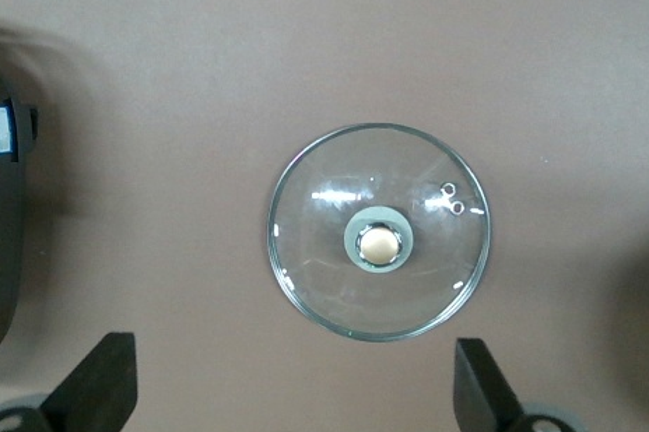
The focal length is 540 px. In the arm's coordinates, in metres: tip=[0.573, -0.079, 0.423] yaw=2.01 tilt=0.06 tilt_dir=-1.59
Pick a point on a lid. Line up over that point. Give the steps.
Lid: at (379, 220)
Spot straight below the gripper: (343, 196)
Gap right in the image ≈ 0.037 m
Gap up in the image ≈ -0.020 m
Image right, in the arm's axes = (cos(yaw), sin(yaw)) = (cos(2.01), sin(2.01)) = (-0.425, 0.905)
Image up, in the arm's axes = (-sin(yaw), cos(yaw)) = (-0.905, -0.425)
Move = gap right × image right + gap up × image up = 0.037 × (-0.425, 0.905) + (-0.020) × (-0.905, -0.425) = (0.002, 0.042) m
Goal = tip + move = (0.573, -0.079) + (0.002, 0.042) = (0.575, -0.037) m
Length of the move = √(0.002² + 0.042²) = 0.042 m
Already lined up (within 0.02 m)? 0.042 ≥ 0.02, so no
